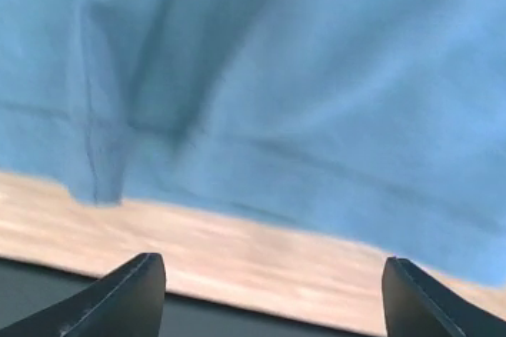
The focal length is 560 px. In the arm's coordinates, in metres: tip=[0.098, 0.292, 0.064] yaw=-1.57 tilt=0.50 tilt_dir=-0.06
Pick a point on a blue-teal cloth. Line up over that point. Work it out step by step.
Blue-teal cloth: pixel (372, 53)
Going straight down, the gripper lands at: (268, 197)
Offset right in the image ≈ 0.035 m
Offset up in the image ≈ 0.051 m
Image right, in the arm's axes = (cos(yaw), sin(yaw)) = (cos(-1.57), sin(-1.57)) = (0.001, -1.000)
Image up, in the arm's axes = (-sin(yaw), cos(yaw)) = (1.000, 0.001)
Move = offset right × image right + offset up × image up = 0.035 × (0.001, -1.000) + 0.051 × (1.000, 0.001) = (0.051, -0.035) m
New position = tip + move = (0.098, 0.292) + (0.051, -0.035) = (0.149, 0.257) m
Length of the move = √(0.051² + (-0.035)²) = 0.062 m
Lined up to begin with (within 0.02 m)? 0.062 ≥ 0.02, so no
